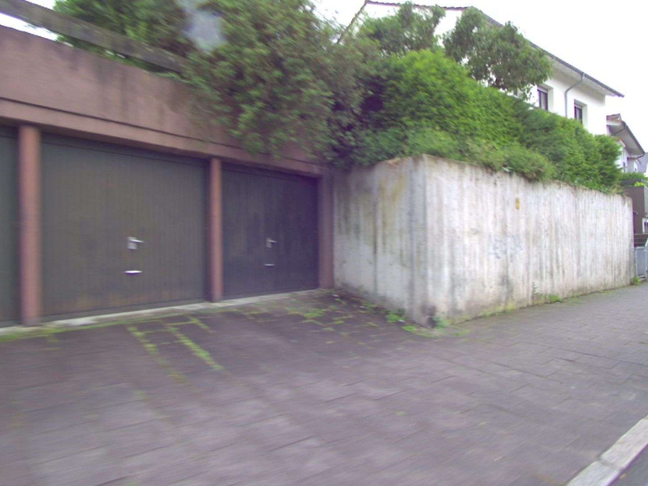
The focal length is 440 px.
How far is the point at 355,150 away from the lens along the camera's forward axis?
822 centimetres

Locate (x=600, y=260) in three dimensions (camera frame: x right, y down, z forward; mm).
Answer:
(7436, 447, 11722)

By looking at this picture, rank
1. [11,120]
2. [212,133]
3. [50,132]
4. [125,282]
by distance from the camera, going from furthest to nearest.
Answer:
[212,133], [125,282], [50,132], [11,120]

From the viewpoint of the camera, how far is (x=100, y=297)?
591 centimetres

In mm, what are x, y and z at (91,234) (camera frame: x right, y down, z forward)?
(-3055, -108, 5822)

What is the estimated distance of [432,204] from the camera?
22.9ft

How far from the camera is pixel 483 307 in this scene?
25.7ft

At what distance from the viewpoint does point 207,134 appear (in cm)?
682

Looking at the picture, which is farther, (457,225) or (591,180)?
(591,180)

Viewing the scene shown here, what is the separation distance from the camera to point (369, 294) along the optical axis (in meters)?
8.15

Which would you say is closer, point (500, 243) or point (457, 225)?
point (457, 225)

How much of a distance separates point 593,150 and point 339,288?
8.88m

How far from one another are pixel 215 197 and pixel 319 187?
2.68 metres

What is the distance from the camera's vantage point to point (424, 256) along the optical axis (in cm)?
694

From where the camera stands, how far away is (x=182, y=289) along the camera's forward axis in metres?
6.78

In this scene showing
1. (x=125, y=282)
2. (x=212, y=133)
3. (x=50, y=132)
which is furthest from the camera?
(x=212, y=133)

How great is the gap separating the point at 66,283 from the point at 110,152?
1759 mm

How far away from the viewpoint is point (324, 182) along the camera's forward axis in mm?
9017

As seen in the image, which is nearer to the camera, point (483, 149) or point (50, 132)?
point (50, 132)

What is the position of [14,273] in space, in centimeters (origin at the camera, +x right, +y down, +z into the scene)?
(-360, 34, 518)

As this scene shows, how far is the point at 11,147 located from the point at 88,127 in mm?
852

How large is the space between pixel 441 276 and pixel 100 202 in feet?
16.7

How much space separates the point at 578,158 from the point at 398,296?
25.9ft
